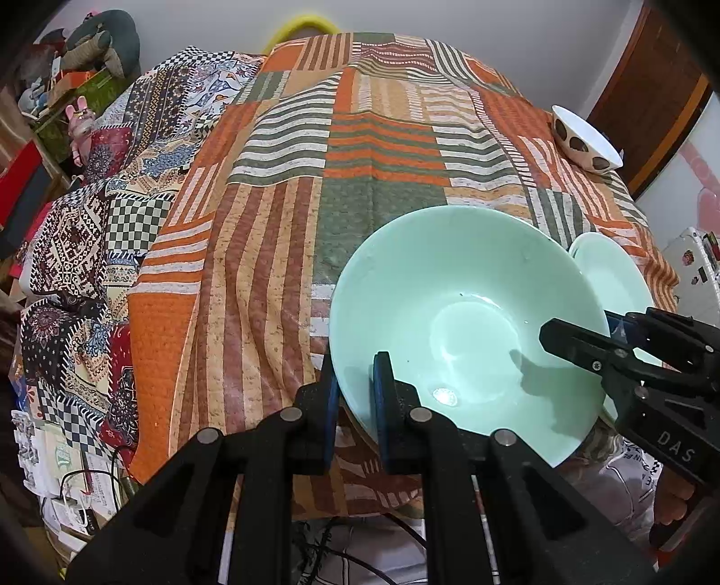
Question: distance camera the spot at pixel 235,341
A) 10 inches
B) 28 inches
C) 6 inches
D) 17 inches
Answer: C

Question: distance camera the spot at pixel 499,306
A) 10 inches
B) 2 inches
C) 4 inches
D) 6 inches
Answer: D

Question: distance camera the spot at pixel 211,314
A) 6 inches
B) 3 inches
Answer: A

